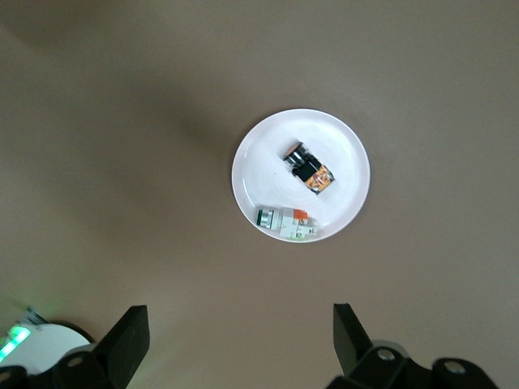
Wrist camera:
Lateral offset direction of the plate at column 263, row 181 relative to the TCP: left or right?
Easy: right.

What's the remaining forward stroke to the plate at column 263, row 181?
About 28 cm.

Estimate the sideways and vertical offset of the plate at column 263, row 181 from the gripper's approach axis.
Move the gripper 2 cm to the right and 5 cm up.

